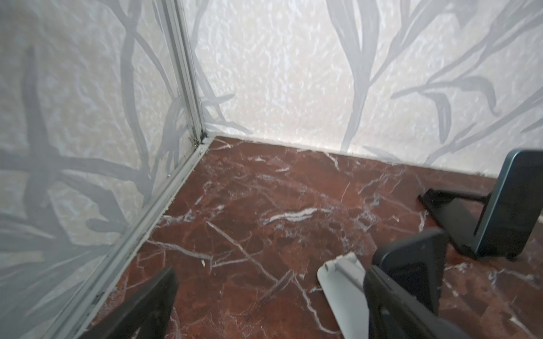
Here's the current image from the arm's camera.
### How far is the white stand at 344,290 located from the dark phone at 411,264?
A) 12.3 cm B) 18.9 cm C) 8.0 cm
A)

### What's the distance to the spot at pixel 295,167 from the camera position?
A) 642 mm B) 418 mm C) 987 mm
B)

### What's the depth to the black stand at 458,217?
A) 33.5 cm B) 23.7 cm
A)

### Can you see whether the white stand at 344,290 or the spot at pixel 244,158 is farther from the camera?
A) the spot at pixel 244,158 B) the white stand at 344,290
A)

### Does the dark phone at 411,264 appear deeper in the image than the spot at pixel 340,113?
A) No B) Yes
A)

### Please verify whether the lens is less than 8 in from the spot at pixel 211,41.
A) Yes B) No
B)

